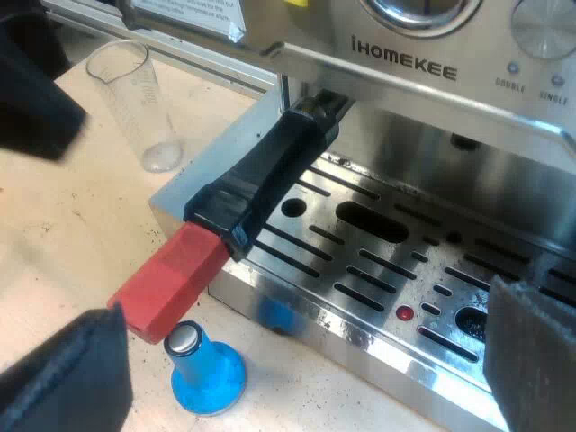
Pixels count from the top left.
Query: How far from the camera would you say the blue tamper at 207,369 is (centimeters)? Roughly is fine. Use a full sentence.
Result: From the lens, the blue tamper at 207,369 is about 35 centimeters away.
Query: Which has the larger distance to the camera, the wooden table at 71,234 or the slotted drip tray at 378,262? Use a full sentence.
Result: Comparing how far the wooden table at 71,234 and the slotted drip tray at 378,262 are from the camera, the farther is the wooden table.
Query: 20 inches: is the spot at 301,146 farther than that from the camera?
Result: nope
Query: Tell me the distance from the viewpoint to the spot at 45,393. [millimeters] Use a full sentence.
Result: The estimated depth of the spot at 45,393 from the camera is 75 millimeters.
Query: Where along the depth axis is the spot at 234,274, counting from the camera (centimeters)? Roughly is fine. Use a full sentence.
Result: The spot at 234,274 appears at a camera distance of 38 centimeters.
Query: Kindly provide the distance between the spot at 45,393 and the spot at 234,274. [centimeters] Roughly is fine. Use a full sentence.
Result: Going straight from the spot at 45,393 to the spot at 234,274 covers 30 centimeters.
